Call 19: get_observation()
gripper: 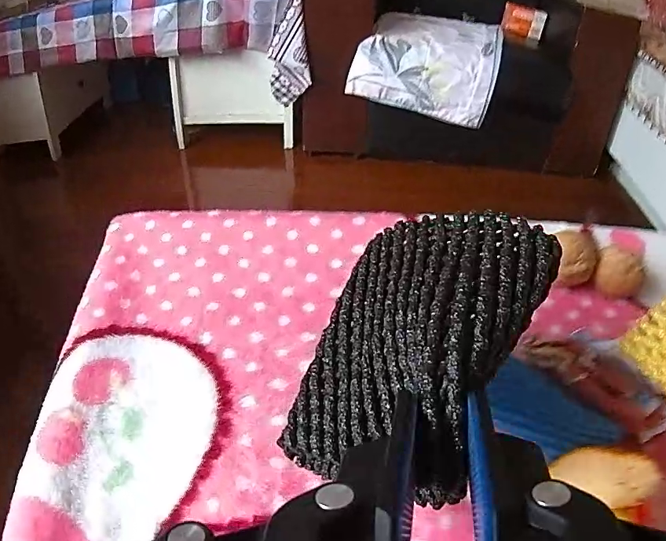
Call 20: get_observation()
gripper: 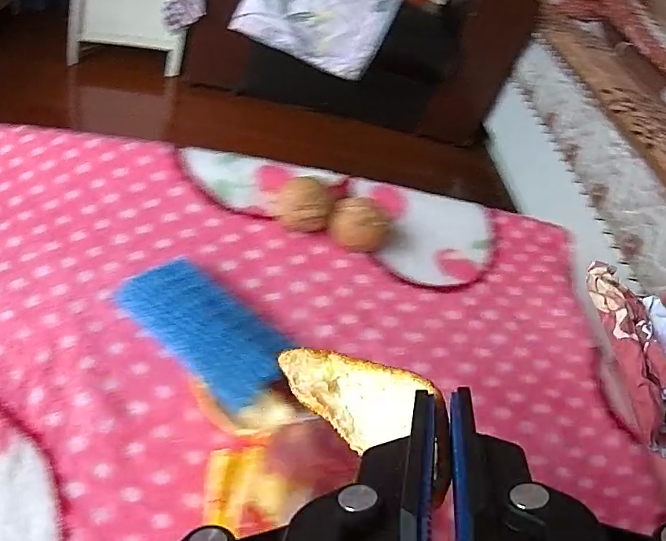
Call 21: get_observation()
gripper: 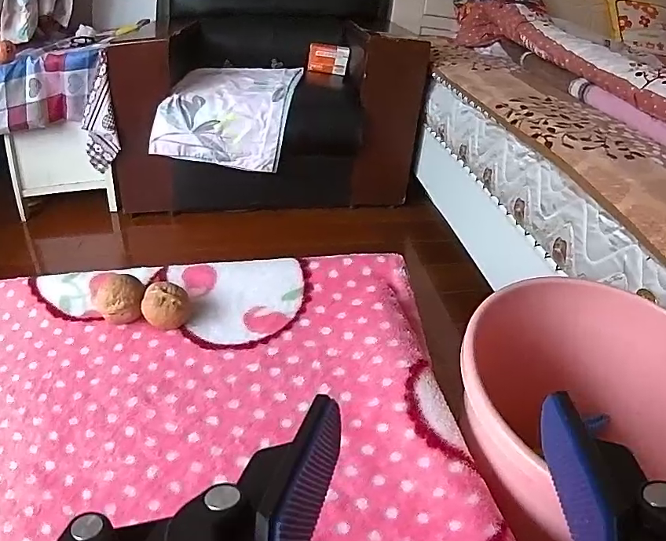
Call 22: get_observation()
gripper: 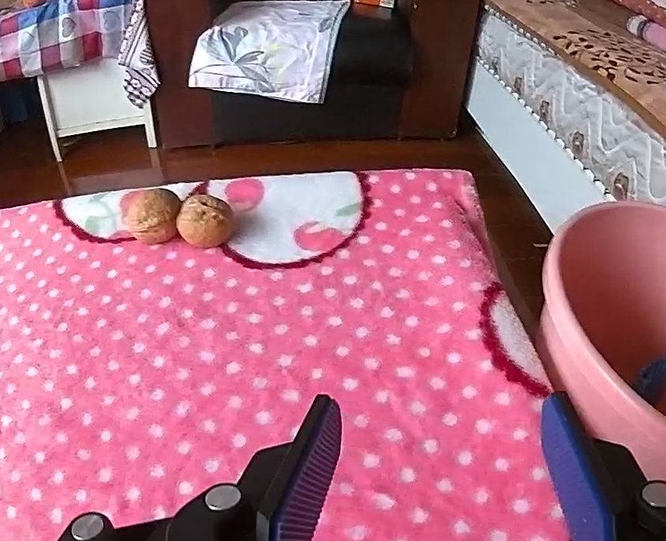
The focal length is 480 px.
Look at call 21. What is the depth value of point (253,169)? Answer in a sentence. The depth at point (253,169) is 1323 mm.
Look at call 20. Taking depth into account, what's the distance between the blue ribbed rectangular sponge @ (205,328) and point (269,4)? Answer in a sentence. As the crow flies, the blue ribbed rectangular sponge @ (205,328) to point (269,4) is 1117 mm.
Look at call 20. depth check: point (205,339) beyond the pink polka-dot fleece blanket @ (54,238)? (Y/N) N
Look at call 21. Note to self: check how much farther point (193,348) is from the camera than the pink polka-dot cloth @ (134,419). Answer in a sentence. The camera's distance to point (193,348) is greater than its distance to the pink polka-dot cloth @ (134,419) by 52 mm.
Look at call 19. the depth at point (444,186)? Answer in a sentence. Looking through the camera, point (444,186) is about 1293 mm away.
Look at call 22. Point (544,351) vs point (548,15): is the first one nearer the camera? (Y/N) Y
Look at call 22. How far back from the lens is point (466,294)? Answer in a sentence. The camera is separated from point (466,294) by 266 mm.
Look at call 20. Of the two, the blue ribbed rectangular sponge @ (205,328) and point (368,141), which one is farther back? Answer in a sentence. Of the blue ribbed rectangular sponge @ (205,328) and point (368,141), the camera is farther from point (368,141).
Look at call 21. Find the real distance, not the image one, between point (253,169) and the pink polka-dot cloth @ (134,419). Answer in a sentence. The estimated distance from the pink polka-dot cloth @ (134,419) to point (253,169) is 1113 mm.
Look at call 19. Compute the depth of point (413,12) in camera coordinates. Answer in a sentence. From where the picture was taken, point (413,12) is about 1431 mm away.
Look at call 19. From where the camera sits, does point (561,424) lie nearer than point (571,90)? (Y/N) Y
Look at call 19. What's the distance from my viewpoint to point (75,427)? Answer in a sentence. The range from the camera to point (75,427) is 204 mm.
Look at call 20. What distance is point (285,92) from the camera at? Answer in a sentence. Point (285,92) sits 1315 mm from the camera.
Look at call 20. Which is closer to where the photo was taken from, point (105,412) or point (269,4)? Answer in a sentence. Comparing how far point (105,412) and point (269,4) are from the camera, the nearer is point (105,412).
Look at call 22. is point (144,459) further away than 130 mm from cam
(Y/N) Y
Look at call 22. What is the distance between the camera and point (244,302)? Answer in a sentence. The distance from the camera to point (244,302) is 276 mm.
